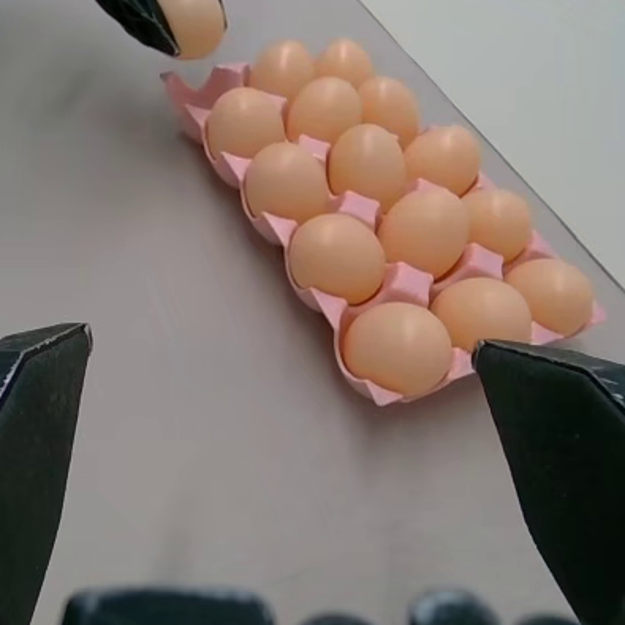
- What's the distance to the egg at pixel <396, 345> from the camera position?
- Around 0.235 m
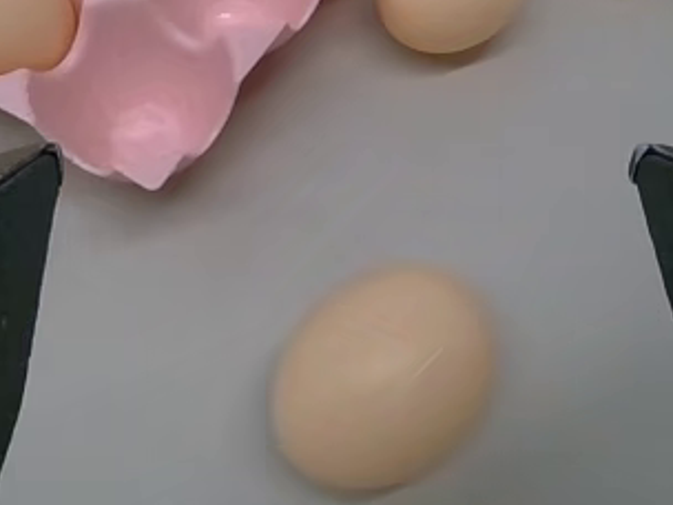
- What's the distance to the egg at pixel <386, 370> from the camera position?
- Around 0.150 m
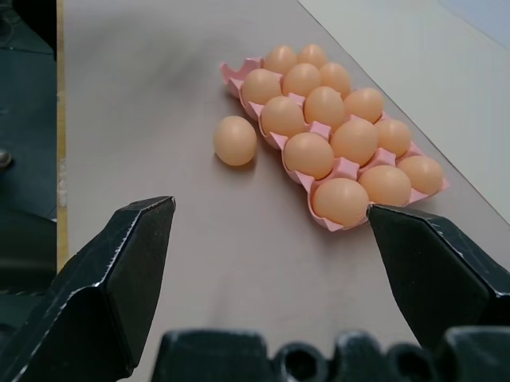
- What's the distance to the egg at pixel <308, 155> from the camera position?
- Around 0.250 m
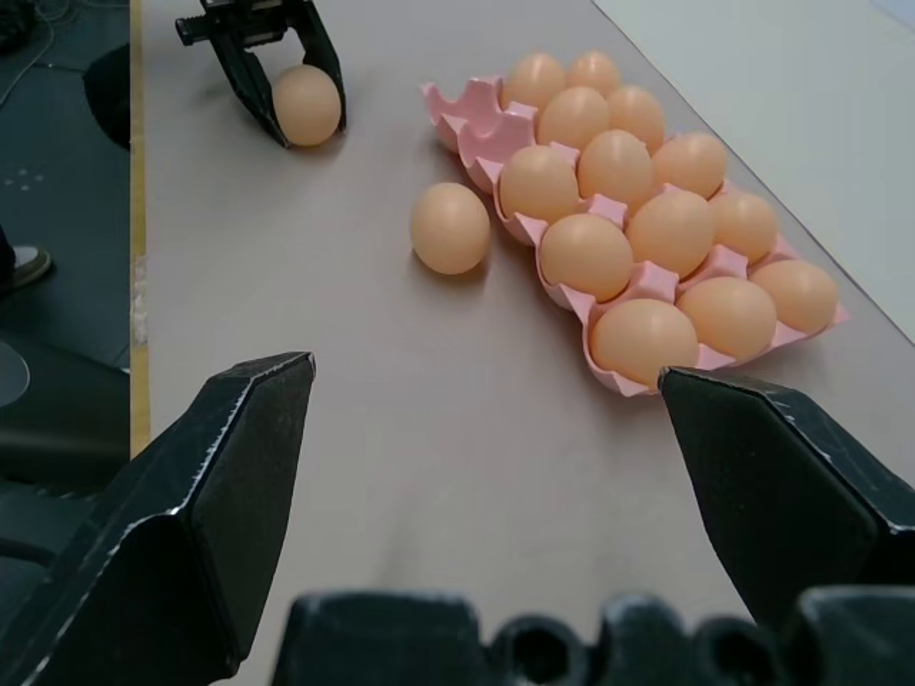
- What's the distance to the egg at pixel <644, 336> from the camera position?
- Around 0.223 m
